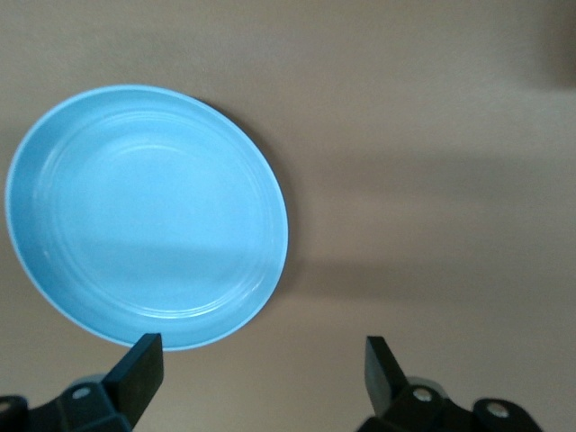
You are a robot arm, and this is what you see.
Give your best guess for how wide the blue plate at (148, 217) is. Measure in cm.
Approximately 20.1 centimetres.
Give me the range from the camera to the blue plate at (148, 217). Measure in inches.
Its depth is about 10.4 inches.
